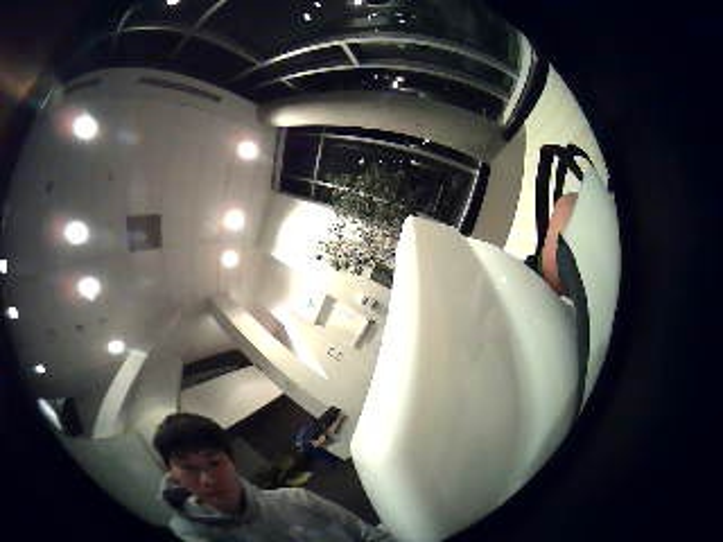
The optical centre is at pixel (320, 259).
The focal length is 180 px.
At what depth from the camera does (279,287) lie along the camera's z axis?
160.94 inches

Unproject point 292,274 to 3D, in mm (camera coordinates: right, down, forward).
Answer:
(-621, 339, 3820)

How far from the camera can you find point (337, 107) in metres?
1.779

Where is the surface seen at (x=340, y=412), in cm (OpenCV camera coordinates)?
(27.5, 221.2, 198.1)

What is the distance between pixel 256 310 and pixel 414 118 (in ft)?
17.755

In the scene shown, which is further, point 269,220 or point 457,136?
point 269,220

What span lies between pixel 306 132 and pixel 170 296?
449.6 cm

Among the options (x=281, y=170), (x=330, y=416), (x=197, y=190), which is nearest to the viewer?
(x=330, y=416)

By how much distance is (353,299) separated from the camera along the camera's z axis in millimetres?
3067

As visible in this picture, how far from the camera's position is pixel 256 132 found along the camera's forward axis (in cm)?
280.1

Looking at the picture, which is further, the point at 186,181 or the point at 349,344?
the point at 349,344

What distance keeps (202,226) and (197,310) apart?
2012 mm

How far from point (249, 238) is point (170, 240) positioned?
172.5cm

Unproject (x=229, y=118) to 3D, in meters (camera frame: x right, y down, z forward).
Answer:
(-1.608, -2.479, 2.295)

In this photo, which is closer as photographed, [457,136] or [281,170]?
[457,136]

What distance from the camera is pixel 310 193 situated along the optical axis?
11.820 feet

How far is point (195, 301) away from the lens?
10.995 feet

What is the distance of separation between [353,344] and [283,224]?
2.831 meters

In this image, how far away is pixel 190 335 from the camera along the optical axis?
349.4cm

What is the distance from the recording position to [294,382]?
234.5 centimetres

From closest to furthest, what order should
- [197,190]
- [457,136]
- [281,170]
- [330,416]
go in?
[457,136] → [330,416] → [197,190] → [281,170]

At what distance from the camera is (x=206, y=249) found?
3162mm

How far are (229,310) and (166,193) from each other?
2.604m
